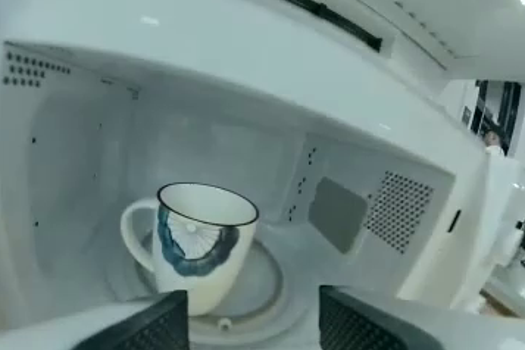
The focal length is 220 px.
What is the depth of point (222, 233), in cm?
13.7
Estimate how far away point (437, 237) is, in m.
0.153
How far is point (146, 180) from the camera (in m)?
0.346
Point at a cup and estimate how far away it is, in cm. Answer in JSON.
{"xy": [203, 225], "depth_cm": 13.4}
